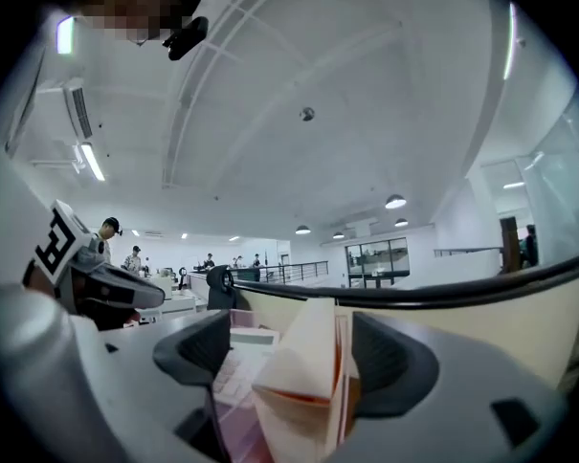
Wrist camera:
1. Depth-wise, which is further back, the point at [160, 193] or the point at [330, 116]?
The point at [160, 193]
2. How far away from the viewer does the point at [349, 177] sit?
397cm
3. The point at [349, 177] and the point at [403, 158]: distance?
157cm
